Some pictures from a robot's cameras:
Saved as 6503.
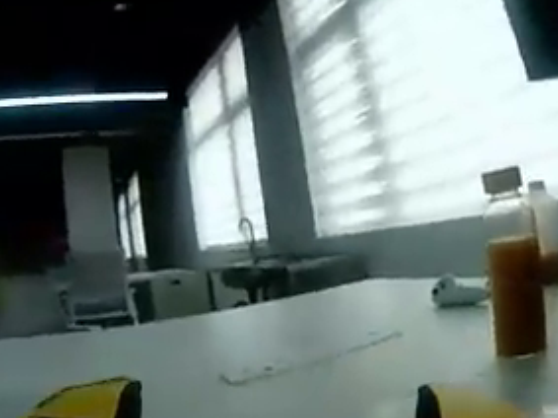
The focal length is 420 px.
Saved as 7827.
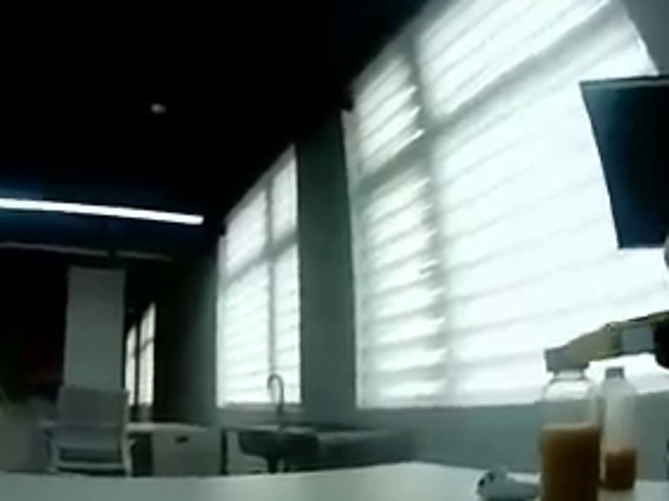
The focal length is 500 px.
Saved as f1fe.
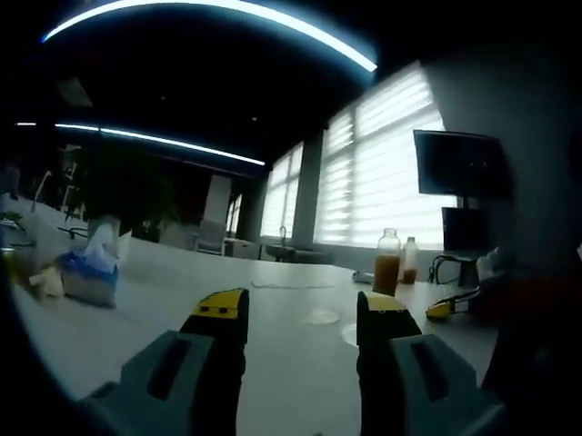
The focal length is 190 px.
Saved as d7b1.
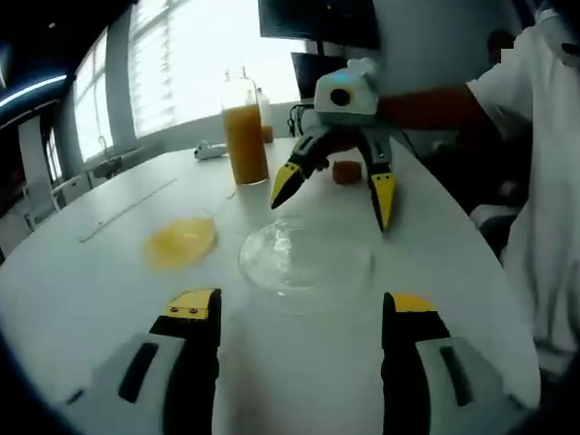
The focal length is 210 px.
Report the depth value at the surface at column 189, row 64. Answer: 1.1m
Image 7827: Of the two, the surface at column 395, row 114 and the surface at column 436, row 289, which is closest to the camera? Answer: the surface at column 436, row 289
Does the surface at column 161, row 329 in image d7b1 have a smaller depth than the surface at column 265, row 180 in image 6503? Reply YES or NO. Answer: YES
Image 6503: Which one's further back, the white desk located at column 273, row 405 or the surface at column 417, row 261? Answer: the surface at column 417, row 261
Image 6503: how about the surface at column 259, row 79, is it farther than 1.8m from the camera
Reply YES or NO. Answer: YES
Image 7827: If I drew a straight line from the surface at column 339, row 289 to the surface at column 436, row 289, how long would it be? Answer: 0.8m
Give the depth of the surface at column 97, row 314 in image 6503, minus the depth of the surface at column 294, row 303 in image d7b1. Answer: 2.7m
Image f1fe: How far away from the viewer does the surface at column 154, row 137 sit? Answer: 3.1m
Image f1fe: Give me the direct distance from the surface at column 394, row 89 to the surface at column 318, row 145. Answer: 1.5m
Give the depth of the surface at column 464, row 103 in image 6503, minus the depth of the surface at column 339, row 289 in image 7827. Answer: -1.3m
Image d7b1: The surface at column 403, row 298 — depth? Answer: 0.1m
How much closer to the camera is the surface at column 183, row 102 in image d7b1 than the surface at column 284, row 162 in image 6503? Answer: 1.5m
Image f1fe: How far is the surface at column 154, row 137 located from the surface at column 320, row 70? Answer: 3.6m
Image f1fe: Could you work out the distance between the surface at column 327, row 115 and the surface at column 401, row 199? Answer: 2.0m
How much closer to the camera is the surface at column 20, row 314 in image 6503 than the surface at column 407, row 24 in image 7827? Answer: 0.4m
